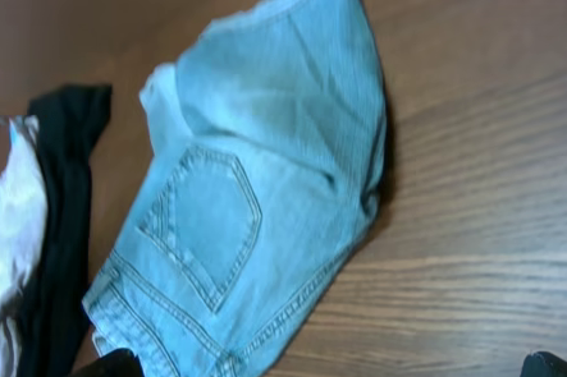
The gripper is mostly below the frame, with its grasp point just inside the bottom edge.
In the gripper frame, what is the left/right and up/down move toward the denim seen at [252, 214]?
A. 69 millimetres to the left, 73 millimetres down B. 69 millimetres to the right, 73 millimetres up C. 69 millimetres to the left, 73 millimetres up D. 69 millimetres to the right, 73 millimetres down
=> A.
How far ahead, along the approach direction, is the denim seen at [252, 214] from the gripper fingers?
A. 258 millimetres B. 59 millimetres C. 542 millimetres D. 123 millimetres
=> A.
